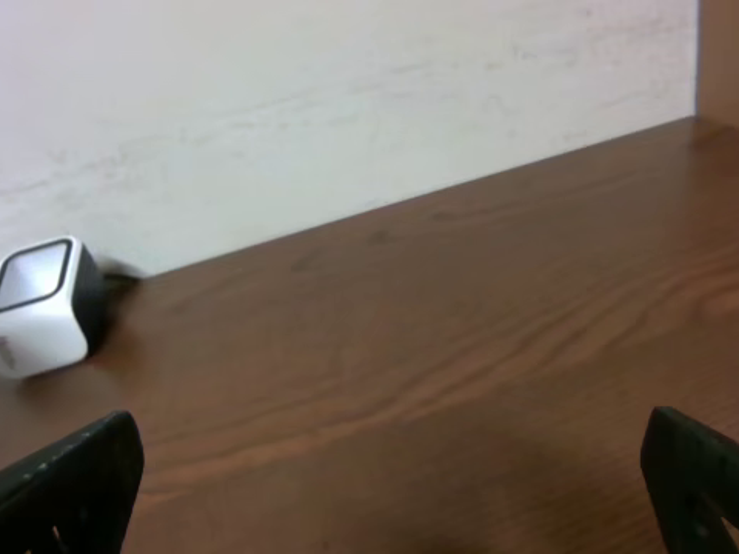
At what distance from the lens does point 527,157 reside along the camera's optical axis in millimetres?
613

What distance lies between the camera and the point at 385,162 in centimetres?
58.6

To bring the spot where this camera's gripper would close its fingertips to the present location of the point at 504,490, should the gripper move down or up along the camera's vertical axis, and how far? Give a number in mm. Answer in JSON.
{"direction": "down", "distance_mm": 77}

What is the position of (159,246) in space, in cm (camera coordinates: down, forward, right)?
(-3.5, 58.6, -24.4)

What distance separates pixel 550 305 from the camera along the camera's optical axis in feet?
1.223

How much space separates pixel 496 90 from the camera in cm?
56.9

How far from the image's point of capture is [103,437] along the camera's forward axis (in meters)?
0.086

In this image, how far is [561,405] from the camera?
293 mm

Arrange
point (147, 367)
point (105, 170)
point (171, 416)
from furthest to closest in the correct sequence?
point (105, 170) > point (147, 367) > point (171, 416)

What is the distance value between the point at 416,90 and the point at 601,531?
0.465 meters

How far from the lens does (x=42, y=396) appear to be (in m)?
0.442

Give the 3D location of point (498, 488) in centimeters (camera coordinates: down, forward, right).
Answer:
(11.1, 25.8, 6.7)

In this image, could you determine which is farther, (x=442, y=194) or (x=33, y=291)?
(x=442, y=194)

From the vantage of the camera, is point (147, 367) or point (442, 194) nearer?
point (147, 367)

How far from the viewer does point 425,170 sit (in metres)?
0.598

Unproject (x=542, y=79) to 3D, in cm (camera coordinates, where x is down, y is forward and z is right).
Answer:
(-23.0, 57.2, 20.2)

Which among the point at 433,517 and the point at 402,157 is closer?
the point at 433,517

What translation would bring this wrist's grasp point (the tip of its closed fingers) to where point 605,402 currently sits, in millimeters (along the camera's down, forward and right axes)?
(39, 192, 135)

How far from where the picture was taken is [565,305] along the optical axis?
36.8cm

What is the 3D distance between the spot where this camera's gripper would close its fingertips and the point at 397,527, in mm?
186

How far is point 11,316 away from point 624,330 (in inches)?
19.86

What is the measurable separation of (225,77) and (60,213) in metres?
0.234

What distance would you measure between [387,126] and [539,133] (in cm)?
19.0

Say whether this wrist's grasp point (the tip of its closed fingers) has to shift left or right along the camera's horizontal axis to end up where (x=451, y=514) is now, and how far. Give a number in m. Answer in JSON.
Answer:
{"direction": "right", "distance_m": 0.039}

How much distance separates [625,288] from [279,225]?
15.15 inches

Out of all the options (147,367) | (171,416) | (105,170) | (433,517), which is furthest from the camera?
(105,170)

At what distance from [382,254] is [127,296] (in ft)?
0.980
